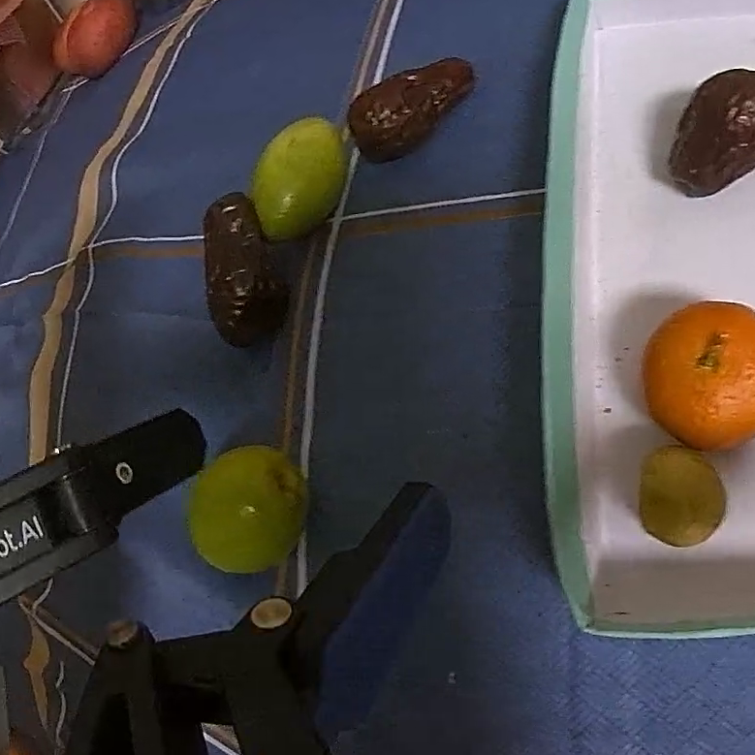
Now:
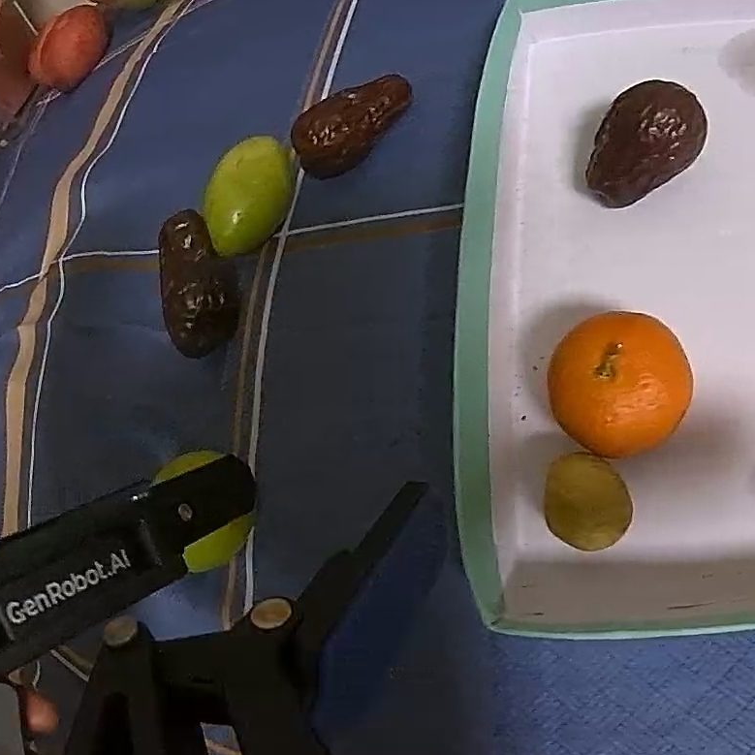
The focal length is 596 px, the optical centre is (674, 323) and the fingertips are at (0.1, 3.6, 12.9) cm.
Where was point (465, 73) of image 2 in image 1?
[530, 58]
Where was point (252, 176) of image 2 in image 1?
[305, 158]
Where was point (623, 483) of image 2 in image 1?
[718, 476]
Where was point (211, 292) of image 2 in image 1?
[262, 278]
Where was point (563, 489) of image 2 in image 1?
[660, 483]
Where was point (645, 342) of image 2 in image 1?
[746, 332]
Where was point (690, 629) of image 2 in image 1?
out of view
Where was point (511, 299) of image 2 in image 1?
[591, 288]
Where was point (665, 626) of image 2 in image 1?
[753, 623]
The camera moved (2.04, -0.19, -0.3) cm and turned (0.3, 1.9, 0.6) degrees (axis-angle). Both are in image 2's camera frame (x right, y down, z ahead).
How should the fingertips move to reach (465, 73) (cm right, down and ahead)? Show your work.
Match in image 1: (530, 58)
Lens distortion: too large to triangulate
Depth ≈ 23.1 cm
Right of the camera ≈ -9.1 cm
Down from the camera ≈ -10.9 cm
From the fingertips = (right, down, depth) - fingertips = (-9.1, -10.9, 23.1) - (0.1, 3.6, 12.9) = (-9.2, -14.5, 10.2) cm
Between the fingers? no
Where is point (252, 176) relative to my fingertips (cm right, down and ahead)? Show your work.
Match in image 1: (305, 158)
Lens distortion: too large to triangulate
Depth ≈ 18.5 cm
Right of the camera ≈ -16.5 cm
Down from the camera ≈ -5.7 cm
From the fingertips = (right, down, depth) - fingertips = (-16.5, -5.7, 18.5) - (0.1, 3.6, 12.9) = (-16.6, -9.3, 5.6) cm
Between the fingers? no
